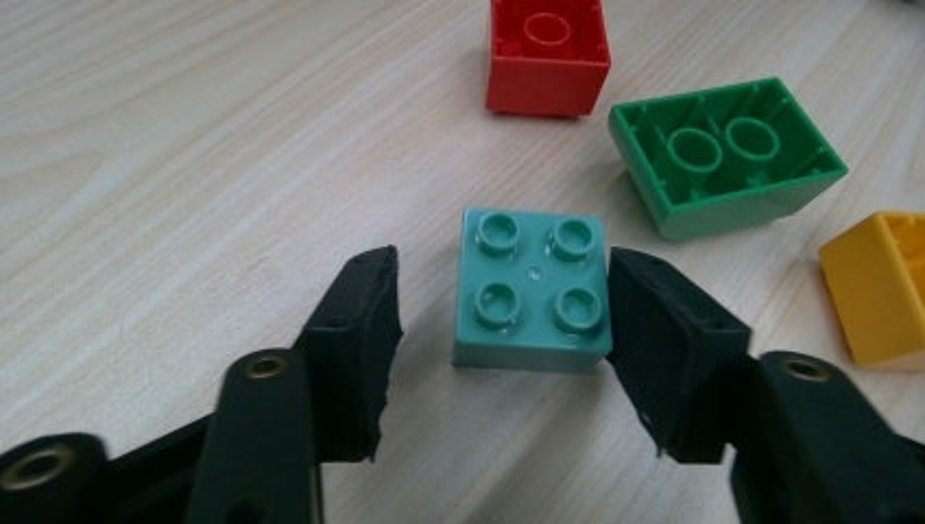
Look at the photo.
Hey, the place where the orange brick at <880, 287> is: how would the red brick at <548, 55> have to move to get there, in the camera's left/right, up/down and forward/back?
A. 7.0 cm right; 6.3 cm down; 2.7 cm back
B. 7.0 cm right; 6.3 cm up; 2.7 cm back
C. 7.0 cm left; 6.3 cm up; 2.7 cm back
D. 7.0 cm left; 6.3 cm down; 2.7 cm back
A.

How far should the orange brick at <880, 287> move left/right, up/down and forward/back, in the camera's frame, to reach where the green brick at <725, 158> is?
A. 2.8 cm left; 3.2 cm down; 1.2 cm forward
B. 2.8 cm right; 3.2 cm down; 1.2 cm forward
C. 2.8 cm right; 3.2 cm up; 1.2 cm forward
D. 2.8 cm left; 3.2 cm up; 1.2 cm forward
D.

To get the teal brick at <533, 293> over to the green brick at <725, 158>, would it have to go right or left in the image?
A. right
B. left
A.

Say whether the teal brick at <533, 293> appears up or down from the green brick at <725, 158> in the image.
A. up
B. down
B.

